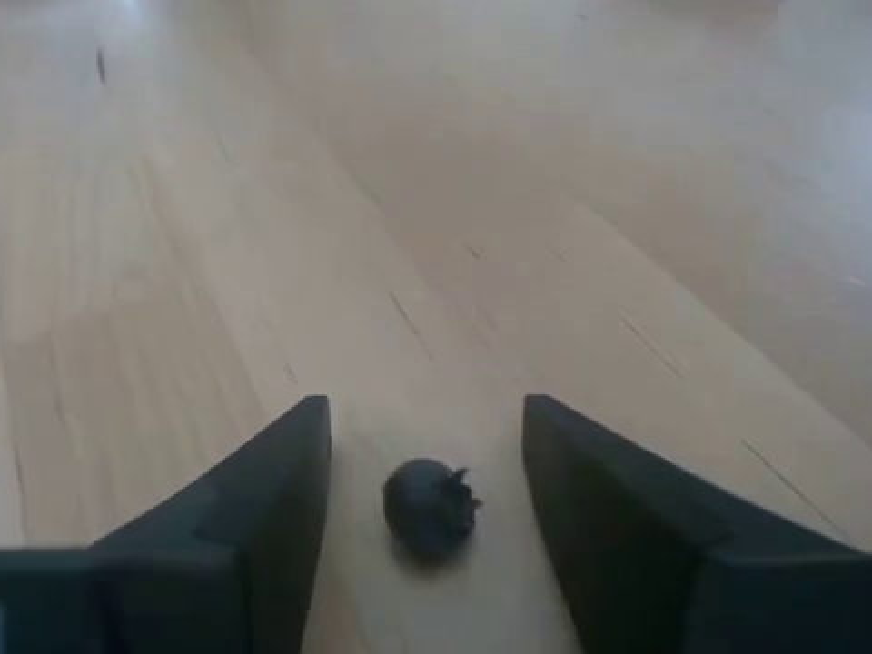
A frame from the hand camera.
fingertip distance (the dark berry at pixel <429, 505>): 0.018 meters
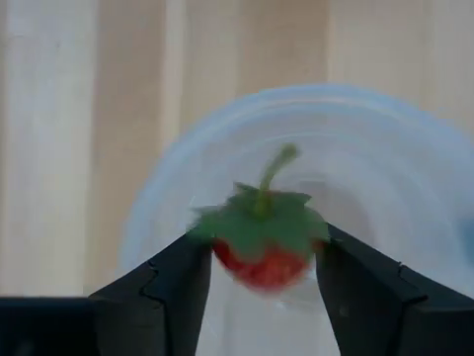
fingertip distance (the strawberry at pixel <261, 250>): 0.020 meters
